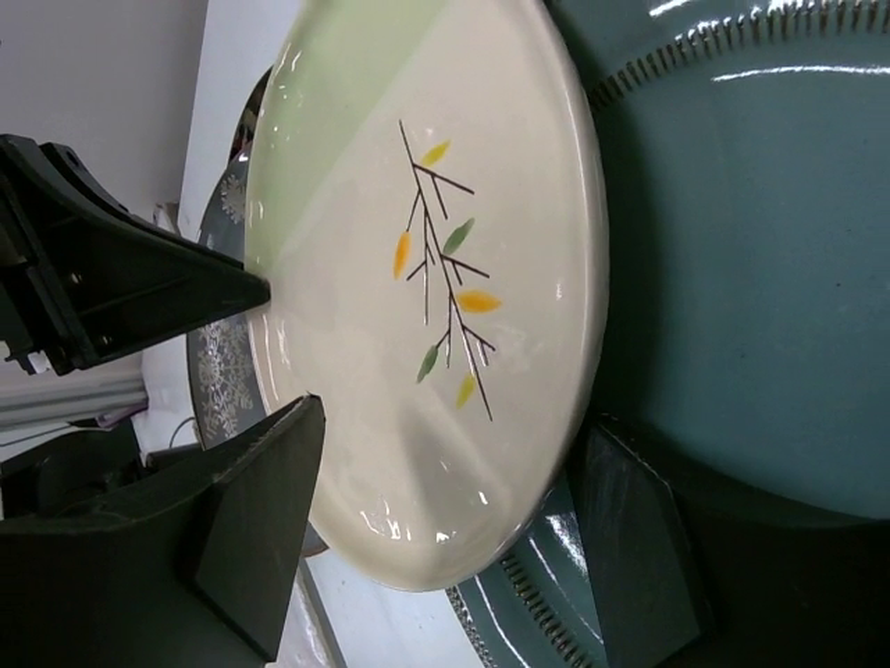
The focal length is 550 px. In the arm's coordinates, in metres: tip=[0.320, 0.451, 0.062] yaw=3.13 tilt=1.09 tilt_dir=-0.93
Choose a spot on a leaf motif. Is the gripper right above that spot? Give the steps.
Leaf motif: at (459, 235)
Spot straight below the gripper: (446, 407)
Gap right in the picture ≈ 0.005 m
Gap up in the picture ≈ 0.046 m
Picture right, in the arm's axes = (cos(yaw), sin(yaw)) = (cos(3.13), sin(3.13)) = (-1.000, 0.012)
Picture up, in the arm's axes = (-sin(yaw), cos(yaw)) = (-0.012, -1.000)
Move = gap right × picture right + gap up × picture up = 0.005 × (-1.000, 0.012) + 0.046 × (-0.012, -1.000) = (-0.006, -0.046) m
New position = tip + move = (0.320, 0.451) + (-0.006, -0.046) = (0.314, 0.405) m
Distance to move = √((-0.006)² + (-0.046)²) = 0.046 m
Lined up (within 0.02 m)? 0.046 ≥ 0.02, so no
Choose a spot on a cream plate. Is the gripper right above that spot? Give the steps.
Cream plate: at (427, 242)
Spot straight below the gripper: (446, 407)
Gap right in the picture ≈ -0.009 m
Gap up in the picture ≈ 0.046 m
Picture right, in the arm's axes = (cos(yaw), sin(yaw)) = (cos(3.13), sin(3.13)) = (-1.000, 0.012)
Picture up, in the arm's axes = (-sin(yaw), cos(yaw)) = (-0.012, -1.000)
Move = gap right × picture right + gap up × picture up = -0.009 × (-1.000, 0.012) + 0.046 × (-0.012, -1.000) = (0.008, -0.046) m
New position = tip + move = (0.320, 0.451) + (0.008, -0.046) = (0.328, 0.405) m
Distance to move = √(0.008² + (-0.046)²) = 0.047 m
Lined up (within 0.02 m)? 0.047 ≥ 0.02, so no
